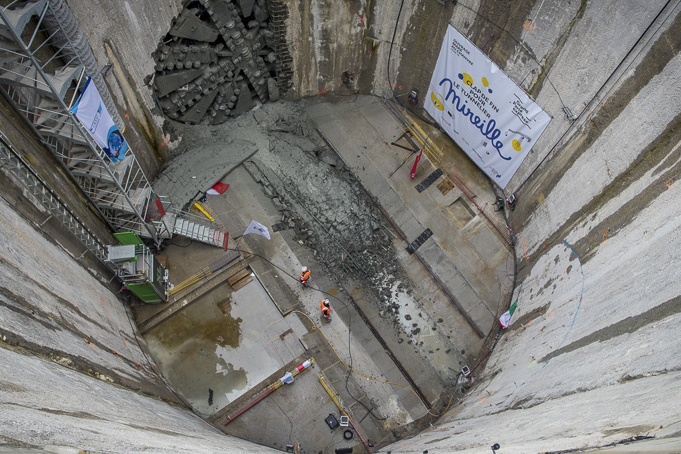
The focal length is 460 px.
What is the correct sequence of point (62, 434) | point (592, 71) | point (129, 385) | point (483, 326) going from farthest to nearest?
1. point (483, 326)
2. point (592, 71)
3. point (129, 385)
4. point (62, 434)

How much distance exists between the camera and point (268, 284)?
1103 cm

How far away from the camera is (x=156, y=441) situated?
617 cm

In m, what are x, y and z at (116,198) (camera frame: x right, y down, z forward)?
(-4.85, -0.62, 9.87)

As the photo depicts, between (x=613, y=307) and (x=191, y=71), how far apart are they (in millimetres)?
10607

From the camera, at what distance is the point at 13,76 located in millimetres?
7353

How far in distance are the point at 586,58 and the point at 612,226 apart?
3.51 meters

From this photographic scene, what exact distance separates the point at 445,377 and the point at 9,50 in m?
10.4

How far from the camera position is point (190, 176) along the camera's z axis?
11846 mm

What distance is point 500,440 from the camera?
6.92 m

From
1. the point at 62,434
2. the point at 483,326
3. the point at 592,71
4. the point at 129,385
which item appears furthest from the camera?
the point at 483,326

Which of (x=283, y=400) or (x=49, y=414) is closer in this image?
(x=49, y=414)

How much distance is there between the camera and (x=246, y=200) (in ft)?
39.2

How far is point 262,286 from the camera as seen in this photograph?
10995 mm

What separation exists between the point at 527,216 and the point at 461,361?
154 inches

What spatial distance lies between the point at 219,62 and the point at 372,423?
31.9 ft

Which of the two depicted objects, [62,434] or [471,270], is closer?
[62,434]

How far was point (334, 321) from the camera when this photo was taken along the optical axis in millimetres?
10923

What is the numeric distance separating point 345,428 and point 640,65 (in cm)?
912

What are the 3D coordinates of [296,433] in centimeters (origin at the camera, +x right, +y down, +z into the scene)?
(-91, 429, 961)

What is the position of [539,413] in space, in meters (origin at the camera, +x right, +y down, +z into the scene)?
(3.07, 2.88, 7.21)

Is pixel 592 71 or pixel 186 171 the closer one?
pixel 592 71

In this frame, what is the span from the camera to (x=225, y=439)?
329 inches
